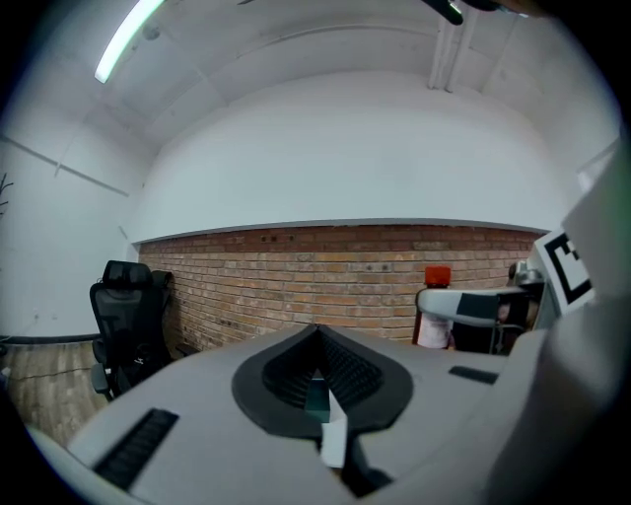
As the crow flies, the bottle at <433, 333> to the point at <228, 208> is one hundred ten centimetres.
As the crow flies, the point at <394, 346> to the point at <200, 255> is one hundred forty-four centimetres.
As the crow flies, the point at <402, 269> to the point at <245, 354> is eighty-four centimetres.
As the crow flies, the point at <415, 161> to the point at <395, 201> is thirty centimetres.
